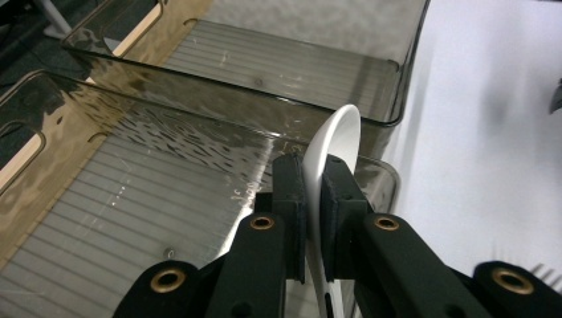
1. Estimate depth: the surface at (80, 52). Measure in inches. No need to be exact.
9
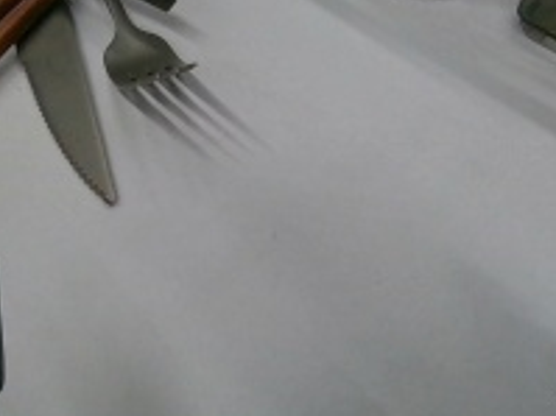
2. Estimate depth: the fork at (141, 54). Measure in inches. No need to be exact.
8
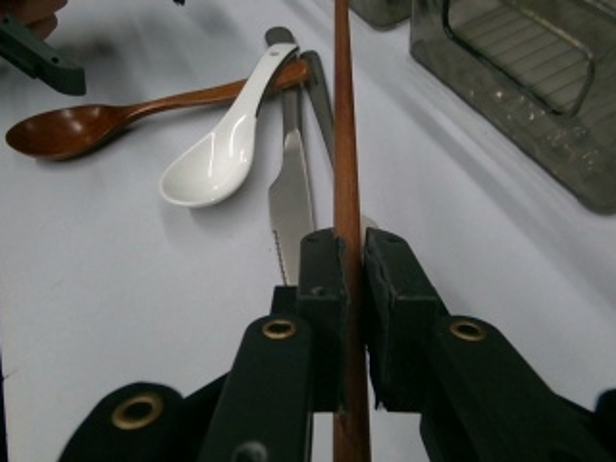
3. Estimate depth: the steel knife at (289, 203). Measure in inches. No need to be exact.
8
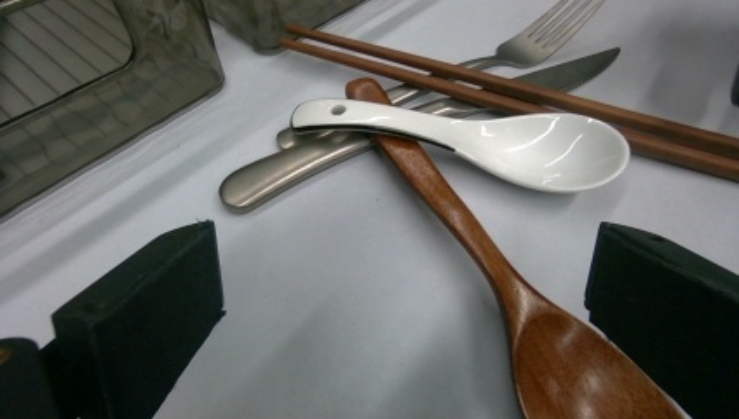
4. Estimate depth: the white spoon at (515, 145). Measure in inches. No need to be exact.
6
